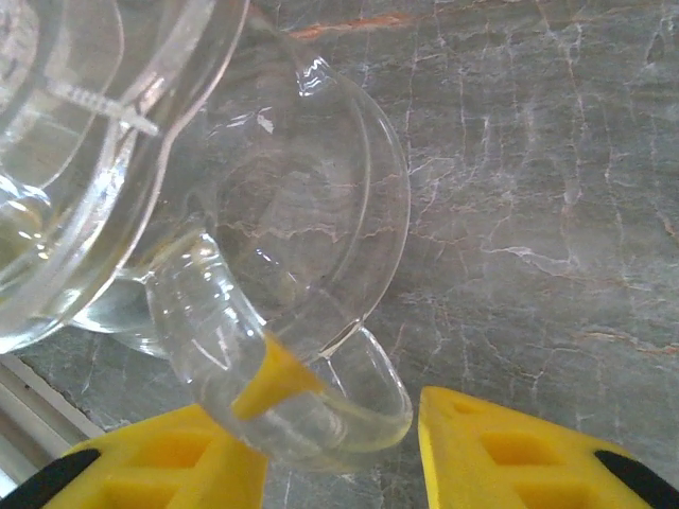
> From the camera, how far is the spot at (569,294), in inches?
4.7 in.
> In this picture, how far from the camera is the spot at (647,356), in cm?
10.9 cm.
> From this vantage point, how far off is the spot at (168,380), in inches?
6.1 in.
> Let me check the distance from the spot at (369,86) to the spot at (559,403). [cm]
12.2 cm.
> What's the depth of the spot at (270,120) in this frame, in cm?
16.1 cm.
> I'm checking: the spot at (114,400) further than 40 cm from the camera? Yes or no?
No.
